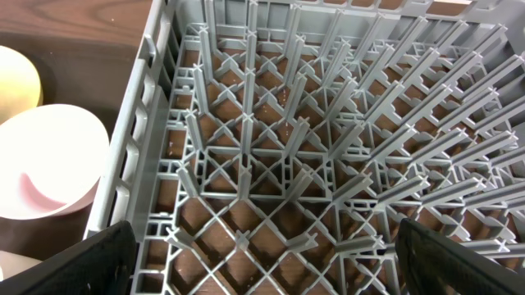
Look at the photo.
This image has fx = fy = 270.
In order to align with the bowl at pixel <53, 136>, should the arm translate left or right? Tell me briefly.
Answer:
That's left.
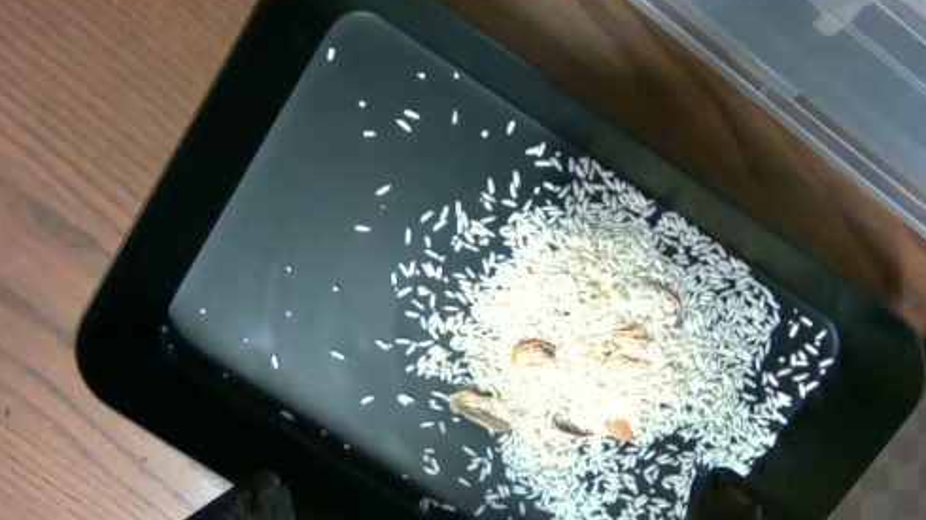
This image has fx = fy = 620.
In order to align with the black tray at pixel <208, 407>, should the arm translate left or right? Tell me briefly.
Answer:
That's left.
